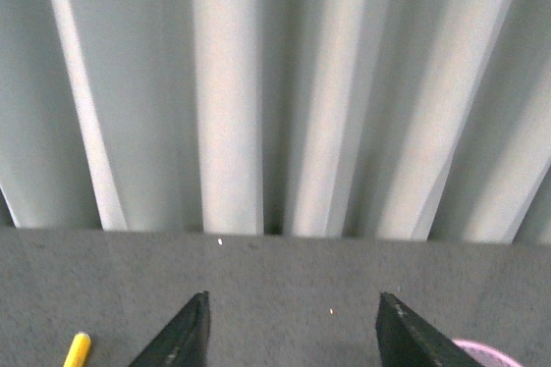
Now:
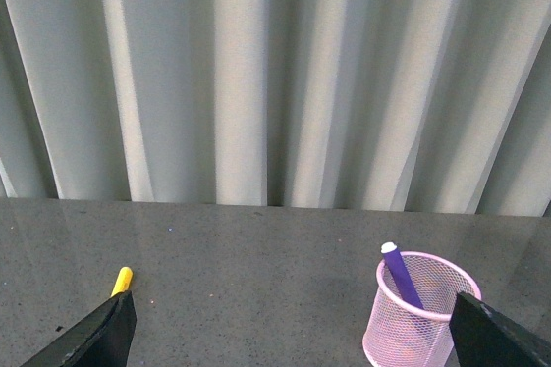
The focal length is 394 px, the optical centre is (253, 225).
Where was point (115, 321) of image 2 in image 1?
on the gripper
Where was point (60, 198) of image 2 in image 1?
[16, 227]
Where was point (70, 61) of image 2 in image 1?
[12, 64]
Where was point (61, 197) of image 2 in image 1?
[17, 226]
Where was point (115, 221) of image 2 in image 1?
[78, 259]
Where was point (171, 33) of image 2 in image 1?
[138, 28]
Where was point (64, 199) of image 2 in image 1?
[20, 228]
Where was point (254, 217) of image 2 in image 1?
[248, 252]
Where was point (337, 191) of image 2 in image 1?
[347, 216]
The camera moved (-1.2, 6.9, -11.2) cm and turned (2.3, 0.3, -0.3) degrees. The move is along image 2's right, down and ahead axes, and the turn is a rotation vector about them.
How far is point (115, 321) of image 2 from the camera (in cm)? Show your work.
Same point in image 1: it moves with the camera, so can't triangulate
Estimated depth ~ 8.7 cm
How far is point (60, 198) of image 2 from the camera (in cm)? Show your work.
Same point in image 1: (16, 227)
Lens distortion: small
With the camera's turn undone = (16, 227) rotated by (-2.3, -0.3, 0.3) degrees = (13, 242)
Disparity in x = 13 - 60 = -47 px
Pixels from centre = 13 - 253 = -240 px
Depth = (focal length * move right - pixels from centre * move ahead) / disparity = (394 * (-1.2) - (-240) * (-11.2)) / (-47) = (-472.8 - 2688) / (-47) = -3160.8 / (-47) = 67.3 cm
